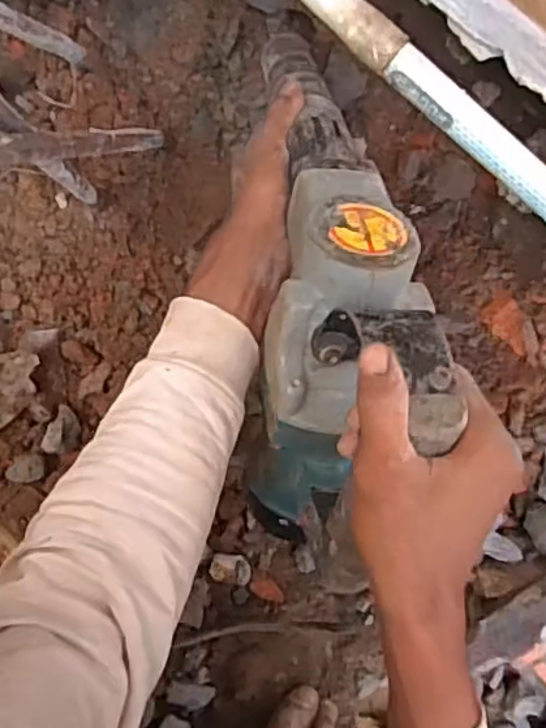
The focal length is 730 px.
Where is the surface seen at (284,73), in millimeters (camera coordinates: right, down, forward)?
(9, -225, 571)

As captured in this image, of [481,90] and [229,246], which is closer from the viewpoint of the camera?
[229,246]

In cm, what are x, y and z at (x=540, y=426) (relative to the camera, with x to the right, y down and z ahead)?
(22.7, 5.3, 61.2)

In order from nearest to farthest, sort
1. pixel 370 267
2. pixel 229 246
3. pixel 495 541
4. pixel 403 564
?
pixel 403 564 < pixel 370 267 < pixel 229 246 < pixel 495 541

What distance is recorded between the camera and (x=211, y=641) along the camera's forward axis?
0.583 meters

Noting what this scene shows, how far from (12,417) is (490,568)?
1.336 feet

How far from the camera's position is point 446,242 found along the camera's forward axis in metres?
0.684

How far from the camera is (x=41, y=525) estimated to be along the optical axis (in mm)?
376

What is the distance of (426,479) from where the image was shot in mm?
324

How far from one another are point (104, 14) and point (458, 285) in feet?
1.299

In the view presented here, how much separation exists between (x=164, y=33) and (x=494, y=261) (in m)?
0.362

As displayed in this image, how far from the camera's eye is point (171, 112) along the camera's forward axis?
649 millimetres

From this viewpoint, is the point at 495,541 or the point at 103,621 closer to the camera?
the point at 103,621

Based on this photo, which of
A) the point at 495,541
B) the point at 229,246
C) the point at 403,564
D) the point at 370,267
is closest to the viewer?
the point at 403,564

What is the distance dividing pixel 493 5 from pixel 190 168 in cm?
32.6

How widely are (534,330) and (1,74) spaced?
0.500m

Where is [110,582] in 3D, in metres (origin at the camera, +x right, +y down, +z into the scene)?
(-0.079, 0.107, 0.355)

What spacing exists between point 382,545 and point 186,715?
337 mm

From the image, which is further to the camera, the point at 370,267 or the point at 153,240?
the point at 153,240

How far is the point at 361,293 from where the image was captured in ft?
1.330

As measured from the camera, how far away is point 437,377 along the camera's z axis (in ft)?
1.130

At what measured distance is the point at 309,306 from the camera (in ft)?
1.354

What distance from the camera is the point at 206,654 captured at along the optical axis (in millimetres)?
580
